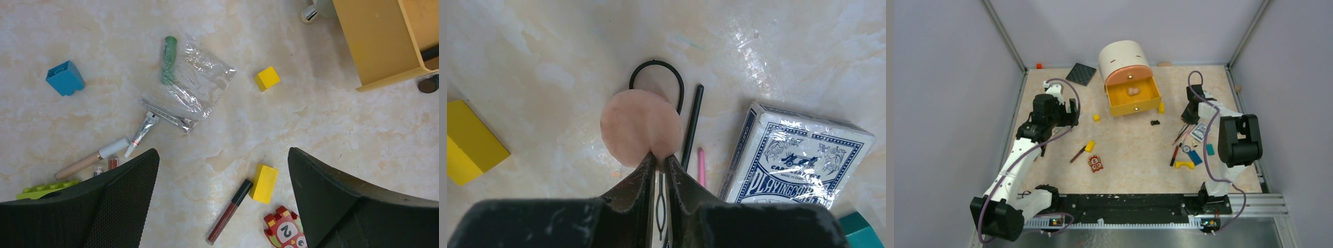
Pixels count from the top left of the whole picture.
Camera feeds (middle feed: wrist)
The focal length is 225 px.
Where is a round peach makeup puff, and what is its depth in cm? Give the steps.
Location: (641, 126)
Opposite edges: (602, 137), (678, 115)
Size in the image = sqrt((678 - 602)^2 + (137 - 115)^2) = 79 px
Physical size ≈ 5.1 cm
Distance from the camera = focal length * physical size / size in the image = 225 * 5.1 / 79 = 14.5 cm
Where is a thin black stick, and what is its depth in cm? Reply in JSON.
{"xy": [692, 124], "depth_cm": 14.5}
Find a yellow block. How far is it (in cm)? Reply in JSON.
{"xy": [470, 142], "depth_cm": 14.6}
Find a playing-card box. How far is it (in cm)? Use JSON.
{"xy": [799, 155], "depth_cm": 12.9}
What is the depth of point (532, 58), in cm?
13.9
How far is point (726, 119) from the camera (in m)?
0.14
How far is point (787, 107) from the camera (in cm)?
13.8
